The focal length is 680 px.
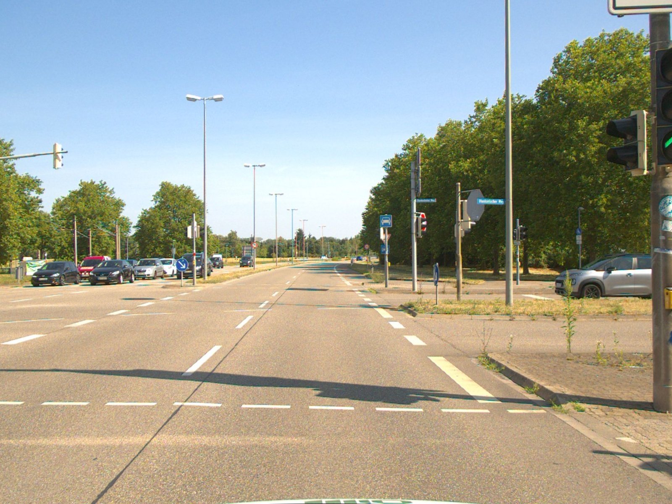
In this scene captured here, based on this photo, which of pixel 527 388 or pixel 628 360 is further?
pixel 628 360

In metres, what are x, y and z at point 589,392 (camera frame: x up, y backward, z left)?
(-1.49, -7.61, -2.81)

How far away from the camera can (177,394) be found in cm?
754

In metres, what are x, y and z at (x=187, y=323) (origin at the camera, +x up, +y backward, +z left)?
(-1.59, -15.88, 3.49)

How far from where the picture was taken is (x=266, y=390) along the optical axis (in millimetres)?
8030

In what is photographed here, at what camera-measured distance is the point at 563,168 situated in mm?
44388

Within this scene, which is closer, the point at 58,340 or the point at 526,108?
the point at 58,340

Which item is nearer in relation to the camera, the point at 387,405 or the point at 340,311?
the point at 387,405

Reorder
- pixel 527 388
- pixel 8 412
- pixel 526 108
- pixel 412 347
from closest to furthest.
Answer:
1. pixel 8 412
2. pixel 527 388
3. pixel 412 347
4. pixel 526 108

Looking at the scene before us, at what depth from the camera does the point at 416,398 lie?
763 cm

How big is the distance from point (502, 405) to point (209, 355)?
199 inches

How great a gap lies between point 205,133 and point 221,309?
70.0ft

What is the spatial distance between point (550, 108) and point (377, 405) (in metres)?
40.3

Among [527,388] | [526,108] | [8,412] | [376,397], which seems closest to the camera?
[8,412]

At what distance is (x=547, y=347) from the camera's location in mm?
12126

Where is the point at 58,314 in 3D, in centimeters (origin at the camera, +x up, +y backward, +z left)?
(-159, -1787, 736)

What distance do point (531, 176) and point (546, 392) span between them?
3974 centimetres

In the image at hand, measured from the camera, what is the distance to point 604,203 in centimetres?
4304

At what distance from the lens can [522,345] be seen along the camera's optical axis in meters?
12.3

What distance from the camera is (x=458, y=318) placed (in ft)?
57.3

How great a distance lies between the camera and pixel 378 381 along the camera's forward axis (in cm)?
863

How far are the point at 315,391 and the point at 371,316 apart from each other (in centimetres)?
985

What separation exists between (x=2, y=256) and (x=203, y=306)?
51.3m
